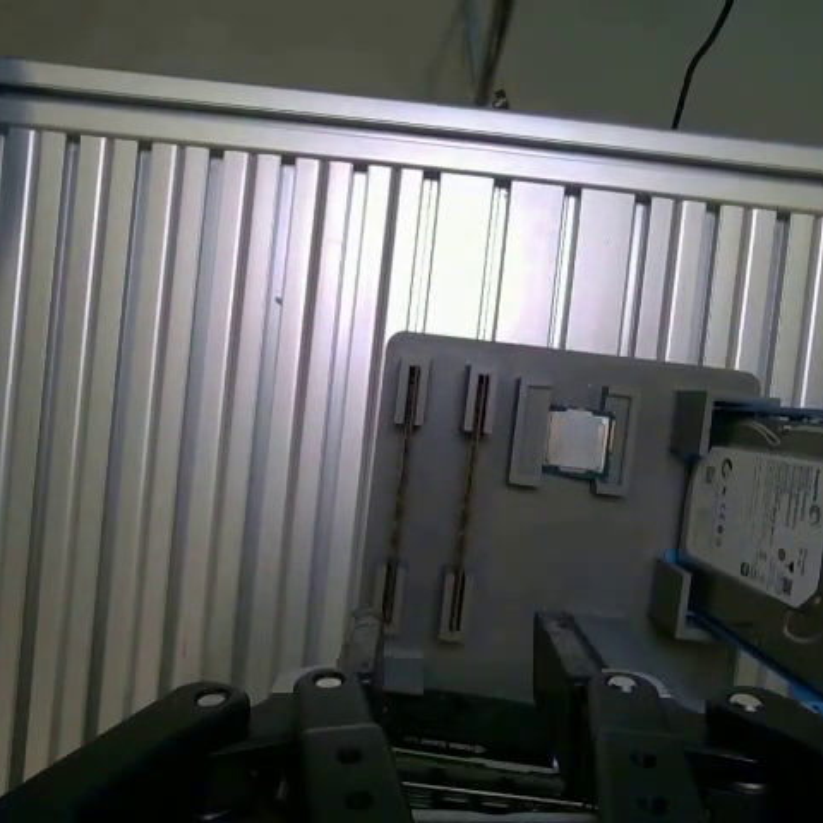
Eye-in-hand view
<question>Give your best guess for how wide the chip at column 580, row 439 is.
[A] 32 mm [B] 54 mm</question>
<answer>A</answer>
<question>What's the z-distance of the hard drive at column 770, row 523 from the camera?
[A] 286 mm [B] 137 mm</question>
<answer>A</answer>
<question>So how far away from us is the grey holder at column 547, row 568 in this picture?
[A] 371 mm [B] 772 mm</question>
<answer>A</answer>
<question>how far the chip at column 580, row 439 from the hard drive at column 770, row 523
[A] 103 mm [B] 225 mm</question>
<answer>A</answer>
